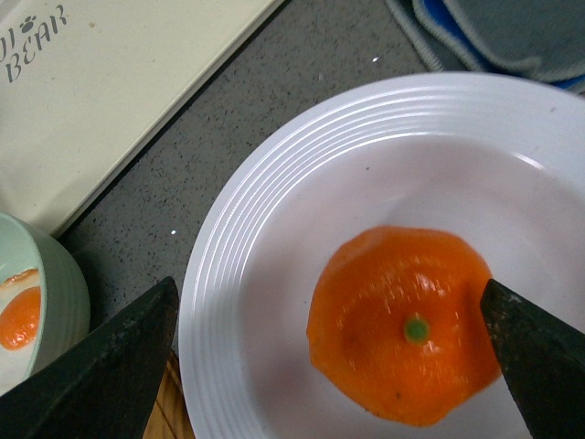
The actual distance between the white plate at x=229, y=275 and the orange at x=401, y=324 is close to 10.1 cm.
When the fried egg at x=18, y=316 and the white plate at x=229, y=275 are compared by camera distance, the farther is the fried egg.
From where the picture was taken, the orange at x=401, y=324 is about 10.9 cm away.
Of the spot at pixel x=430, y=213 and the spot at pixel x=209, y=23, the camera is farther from the spot at pixel x=209, y=23.
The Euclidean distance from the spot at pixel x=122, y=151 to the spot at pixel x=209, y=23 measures 12.1 cm.
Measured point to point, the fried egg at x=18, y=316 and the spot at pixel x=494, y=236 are 28.0 cm apart.
